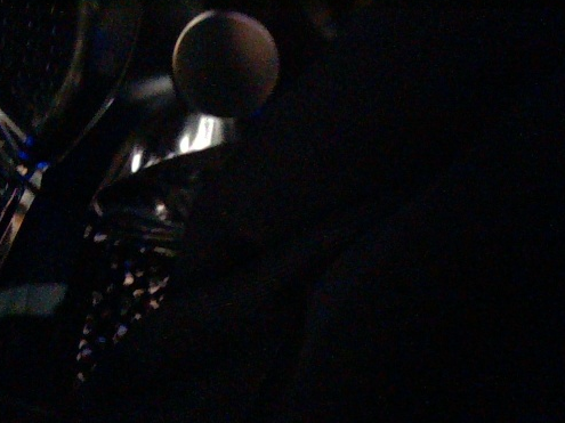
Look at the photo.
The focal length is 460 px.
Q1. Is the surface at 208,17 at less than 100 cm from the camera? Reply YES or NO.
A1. YES

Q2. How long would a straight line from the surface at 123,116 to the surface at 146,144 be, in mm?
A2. Approx. 37 mm

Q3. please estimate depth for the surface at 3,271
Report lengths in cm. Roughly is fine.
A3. Approx. 39 cm

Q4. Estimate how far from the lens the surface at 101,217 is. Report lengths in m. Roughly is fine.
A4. Approx. 0.50 m

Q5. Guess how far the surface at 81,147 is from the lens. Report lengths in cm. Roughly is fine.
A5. Approx. 48 cm

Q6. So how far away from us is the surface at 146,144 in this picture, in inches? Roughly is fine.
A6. Approx. 20 in

